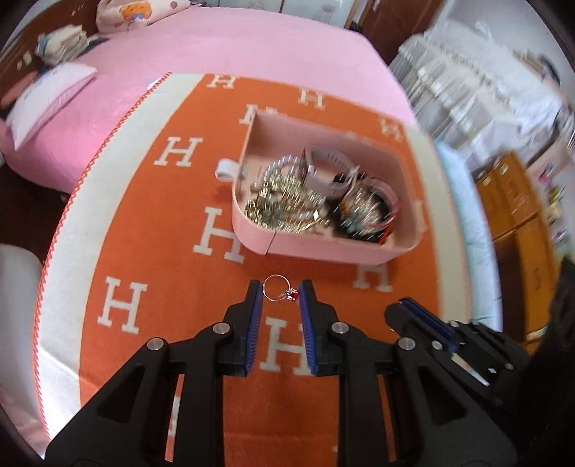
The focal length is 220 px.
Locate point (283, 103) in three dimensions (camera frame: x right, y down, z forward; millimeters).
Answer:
(2, -182, 295)

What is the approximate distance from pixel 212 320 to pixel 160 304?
0.047 m

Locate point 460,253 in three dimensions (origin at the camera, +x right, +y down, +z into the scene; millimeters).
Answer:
(266, 41, 250)

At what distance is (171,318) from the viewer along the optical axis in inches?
5.98

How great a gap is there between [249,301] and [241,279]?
83 millimetres

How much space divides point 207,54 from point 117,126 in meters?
0.586

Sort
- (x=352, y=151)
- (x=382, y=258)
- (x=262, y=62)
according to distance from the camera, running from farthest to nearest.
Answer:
(x=262, y=62)
(x=352, y=151)
(x=382, y=258)

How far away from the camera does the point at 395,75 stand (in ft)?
5.137

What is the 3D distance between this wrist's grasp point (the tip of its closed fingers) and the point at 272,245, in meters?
0.049

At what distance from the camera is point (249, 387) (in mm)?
140

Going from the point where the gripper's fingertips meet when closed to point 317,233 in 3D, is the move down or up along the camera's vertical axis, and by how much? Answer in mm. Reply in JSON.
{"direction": "up", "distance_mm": 28}

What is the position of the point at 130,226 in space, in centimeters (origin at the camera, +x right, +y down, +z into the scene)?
(-14.4, 0.0, 17.4)

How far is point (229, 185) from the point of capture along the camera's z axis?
0.706ft

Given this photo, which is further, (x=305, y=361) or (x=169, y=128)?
(x=169, y=128)

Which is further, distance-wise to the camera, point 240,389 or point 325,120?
point 325,120

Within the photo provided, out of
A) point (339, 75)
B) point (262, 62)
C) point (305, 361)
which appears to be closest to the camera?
point (305, 361)

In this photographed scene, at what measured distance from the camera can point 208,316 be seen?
160mm

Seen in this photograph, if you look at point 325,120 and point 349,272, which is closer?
point 349,272

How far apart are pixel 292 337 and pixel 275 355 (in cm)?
2.1

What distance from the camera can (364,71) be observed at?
0.747 metres

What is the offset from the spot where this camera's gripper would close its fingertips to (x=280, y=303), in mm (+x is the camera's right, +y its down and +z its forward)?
(-1, 30, 46)

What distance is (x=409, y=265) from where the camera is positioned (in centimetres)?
22.0

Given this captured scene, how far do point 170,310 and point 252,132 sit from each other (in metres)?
0.178

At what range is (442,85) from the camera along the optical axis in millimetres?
940

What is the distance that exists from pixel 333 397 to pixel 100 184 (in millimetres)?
319

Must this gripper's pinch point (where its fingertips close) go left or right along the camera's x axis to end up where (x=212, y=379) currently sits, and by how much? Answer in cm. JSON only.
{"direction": "left", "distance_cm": 2.1}

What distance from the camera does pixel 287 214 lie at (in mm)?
206
